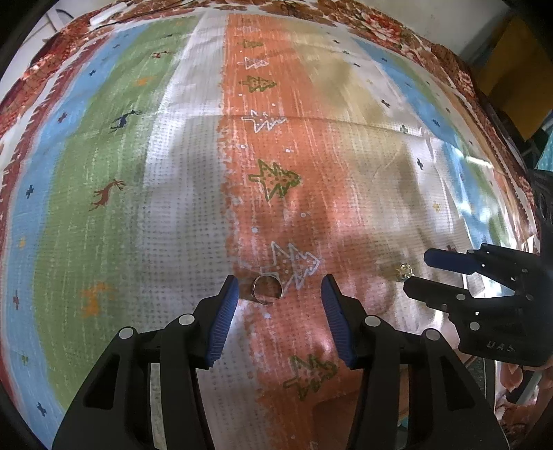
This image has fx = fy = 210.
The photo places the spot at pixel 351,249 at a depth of 16.1 cm.
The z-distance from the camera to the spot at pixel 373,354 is 5.9 cm.
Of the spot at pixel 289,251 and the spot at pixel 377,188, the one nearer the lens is the spot at pixel 289,251.
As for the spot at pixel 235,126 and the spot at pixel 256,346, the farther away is the spot at pixel 235,126.
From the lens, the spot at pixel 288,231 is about 15.4 cm away.
